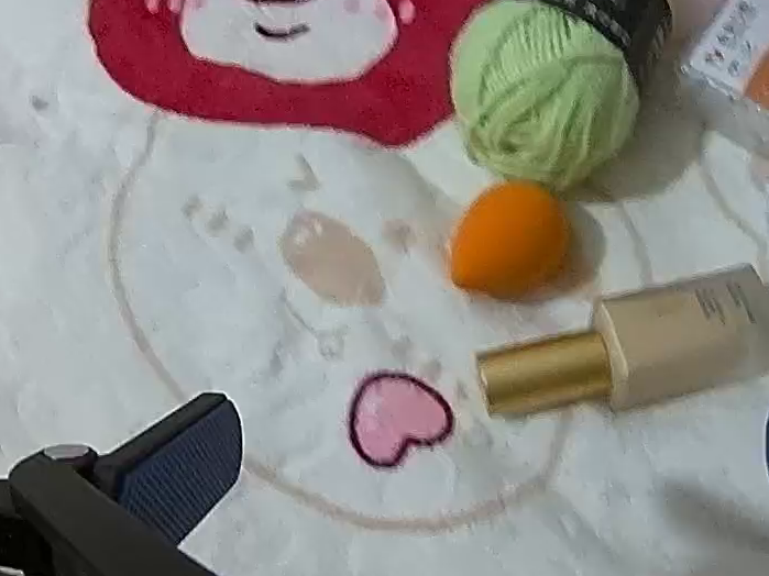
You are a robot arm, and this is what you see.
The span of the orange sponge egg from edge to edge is 4.5 cm.
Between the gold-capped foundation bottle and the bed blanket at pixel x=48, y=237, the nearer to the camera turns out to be the gold-capped foundation bottle.
